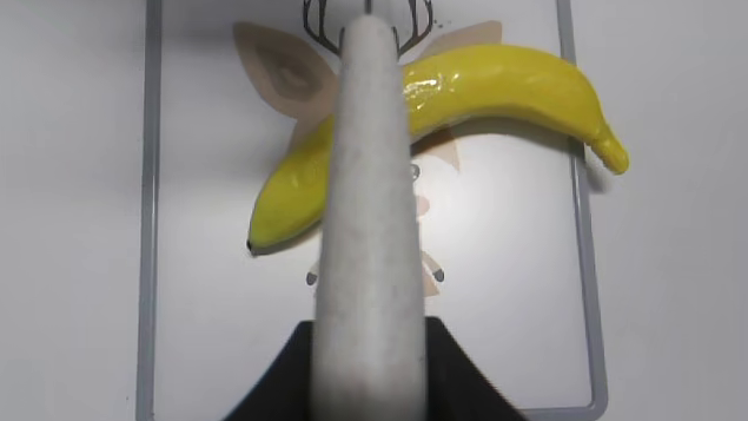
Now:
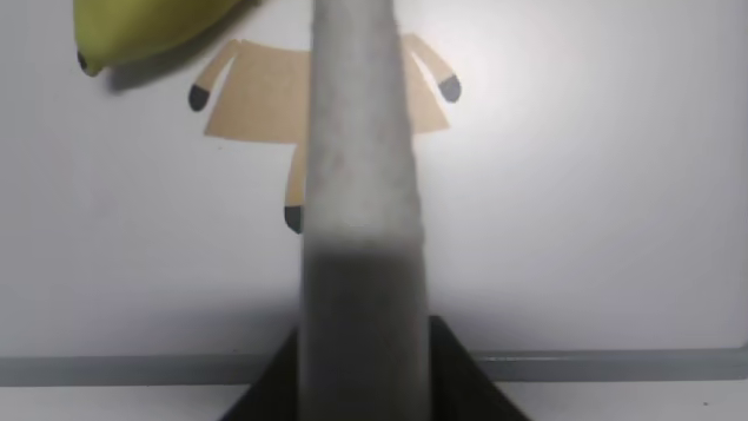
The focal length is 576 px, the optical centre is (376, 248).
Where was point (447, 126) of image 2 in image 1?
[438, 293]
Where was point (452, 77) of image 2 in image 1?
[440, 269]
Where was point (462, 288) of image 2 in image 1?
hidden
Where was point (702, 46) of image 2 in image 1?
[553, 258]
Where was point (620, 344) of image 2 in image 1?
[527, 403]
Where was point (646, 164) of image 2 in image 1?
[532, 312]
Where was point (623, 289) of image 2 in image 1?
[527, 374]
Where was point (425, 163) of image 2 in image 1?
[428, 311]
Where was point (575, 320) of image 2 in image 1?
[505, 391]
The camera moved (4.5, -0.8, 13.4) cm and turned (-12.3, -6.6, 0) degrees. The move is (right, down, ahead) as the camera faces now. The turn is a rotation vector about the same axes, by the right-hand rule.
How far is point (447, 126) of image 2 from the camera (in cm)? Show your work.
Same point in image 1: (438, 293)
Lens distortion: small
Without the rotation = (438, 293) rotated by (12.3, 6.6, 0) degrees = (507, 168)
Parallax in x = 507 - 447 = 60 px
Pixels from centre = 507 - 376 = 131 px
Depth = (focal length * move right - pixels from centre * move ahead) / parallax = (576 * 4.5 - 131 * 13.4) / 60 = (2592 - 1755.4) / 60 = 836.6 / 60 = 13.9 cm
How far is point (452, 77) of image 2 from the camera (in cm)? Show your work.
Same point in image 1: (440, 269)
Lens distortion: small
Without the rotation = (440, 269) rotated by (12.3, 6.6, 0) degrees = (510, 143)
Parallax in y = 143 - 77 = 66 px
Pixels from centre = 143 - 248 = -105 px
Depth = (focal length * move down - pixels from centre * move ahead) / parallax = (576 * (-0.8) - (-105) * 13.4) / 66 = (-460.8 - (-1407)) / 66 = 946.2 / 66 = 14.3 cm
